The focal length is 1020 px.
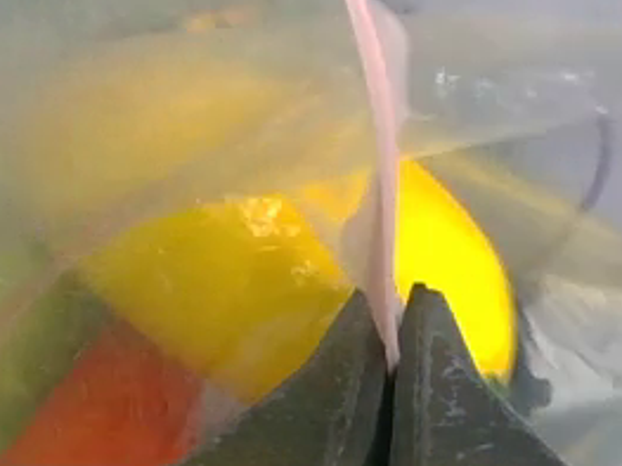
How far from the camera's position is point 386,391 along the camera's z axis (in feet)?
0.340

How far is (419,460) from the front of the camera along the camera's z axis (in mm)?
83

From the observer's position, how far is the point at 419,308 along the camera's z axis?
0.128 meters

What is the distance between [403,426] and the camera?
0.092 metres
